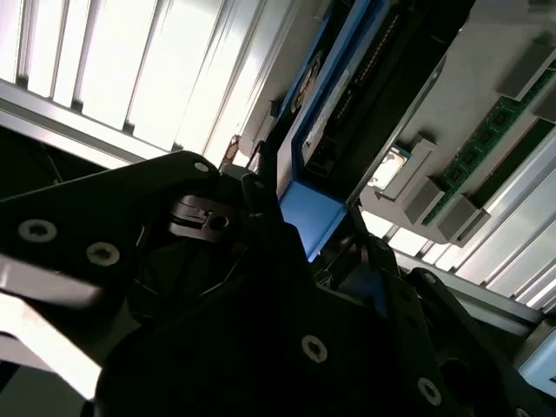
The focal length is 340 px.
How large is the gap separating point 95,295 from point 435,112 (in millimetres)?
256

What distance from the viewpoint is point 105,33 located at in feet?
0.77

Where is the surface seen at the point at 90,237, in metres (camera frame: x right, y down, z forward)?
(-0.037, 0.006, 0.068)

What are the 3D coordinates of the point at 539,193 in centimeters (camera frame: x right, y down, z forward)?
(22.6, -1.2, 29.1)

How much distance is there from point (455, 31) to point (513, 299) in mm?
356

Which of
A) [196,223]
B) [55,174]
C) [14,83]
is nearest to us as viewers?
[196,223]

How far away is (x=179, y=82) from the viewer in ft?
0.82

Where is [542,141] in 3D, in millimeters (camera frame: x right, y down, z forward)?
(191, -47, 244)

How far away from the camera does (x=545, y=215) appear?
302 millimetres

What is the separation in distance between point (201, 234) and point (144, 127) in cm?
19.4

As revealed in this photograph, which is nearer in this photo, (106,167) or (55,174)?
(106,167)

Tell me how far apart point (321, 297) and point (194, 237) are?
44 millimetres

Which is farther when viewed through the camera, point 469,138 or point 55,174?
point 55,174

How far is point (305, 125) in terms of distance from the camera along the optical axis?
5.43 inches

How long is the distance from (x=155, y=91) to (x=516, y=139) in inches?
10.86

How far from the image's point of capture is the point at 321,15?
21.7cm

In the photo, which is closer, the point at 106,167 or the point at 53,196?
the point at 53,196

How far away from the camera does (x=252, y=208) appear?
10.2cm

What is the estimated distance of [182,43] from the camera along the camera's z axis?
23.6cm

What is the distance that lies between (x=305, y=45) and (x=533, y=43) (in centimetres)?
15.3

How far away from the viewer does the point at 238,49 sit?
238 mm

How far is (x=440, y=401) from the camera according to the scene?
6.5 cm

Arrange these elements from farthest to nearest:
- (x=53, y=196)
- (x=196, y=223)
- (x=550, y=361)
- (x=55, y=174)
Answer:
(x=55, y=174)
(x=550, y=361)
(x=196, y=223)
(x=53, y=196)
